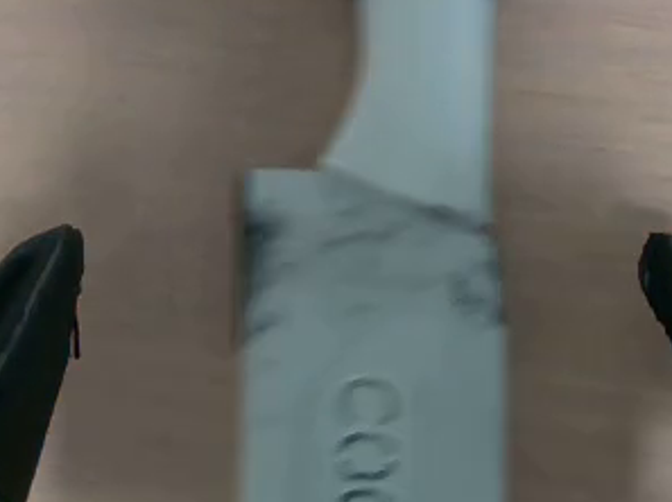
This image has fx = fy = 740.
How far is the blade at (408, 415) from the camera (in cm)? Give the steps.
Physical size ≈ 4.2 cm
Endpoints: (244, 414), (502, 417)
Size in pixels = sqrt((502 - 244)^2 + (417 - 414)^2) = 258 px
Depth = focal length * physical size / size in pixels = 740 * 4.2 / 258 = 12.0 cm
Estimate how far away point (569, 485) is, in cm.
13.0
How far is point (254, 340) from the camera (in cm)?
12.1
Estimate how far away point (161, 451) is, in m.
0.13
